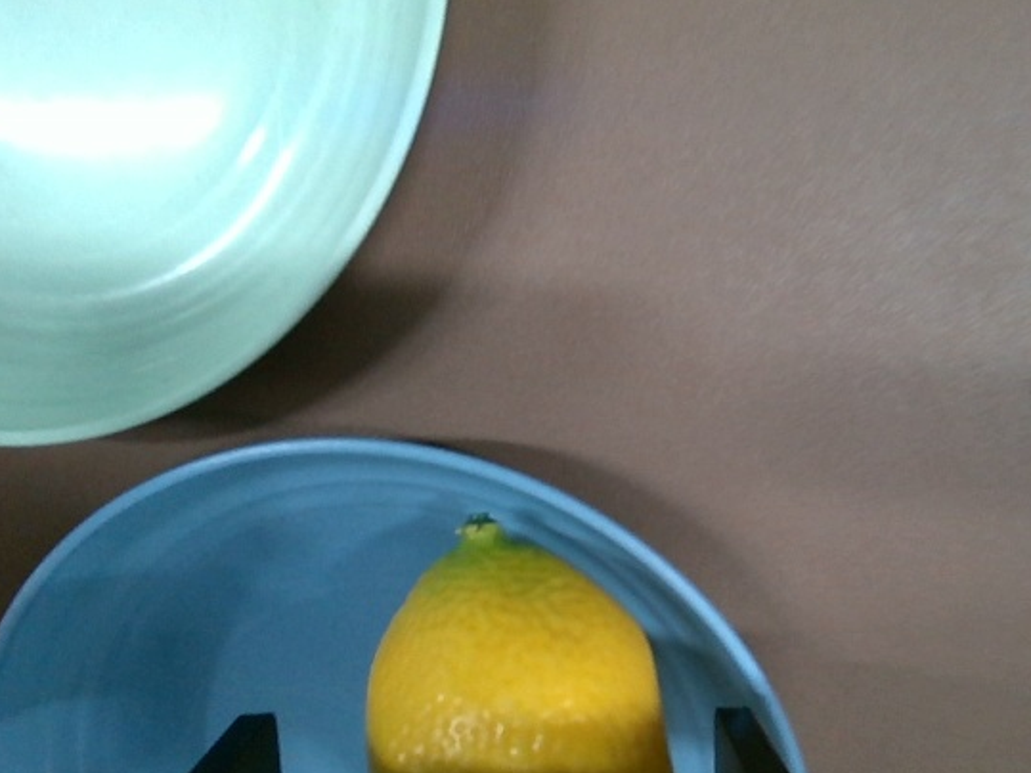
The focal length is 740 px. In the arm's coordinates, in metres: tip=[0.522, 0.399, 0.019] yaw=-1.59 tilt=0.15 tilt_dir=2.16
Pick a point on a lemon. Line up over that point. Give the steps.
Lemon: at (526, 726)
Spot straight below the gripper: (499, 720)
Offset right in the picture ≈ 0.011 m
Offset up in the picture ≈ 0.019 m
Picture right, in the arm's axes = (cos(yaw), sin(yaw)) = (cos(-1.59), sin(-1.59)) = (-0.019, -1.000)
Picture up, in the arm's axes = (-sin(yaw), cos(yaw)) = (1.000, -0.019)
Move = offset right × picture right + offset up × picture up = 0.011 × (-0.019, -1.000) + 0.019 × (1.000, -0.019) = (0.019, -0.011) m
Goal = tip + move = (0.522, 0.399) + (0.019, -0.011) = (0.541, 0.388) m
Length of the move = √(0.019² + (-0.011)²) = 0.022 m
Lined up already (within 0.02 m)? 0.022 ≥ 0.02, so no
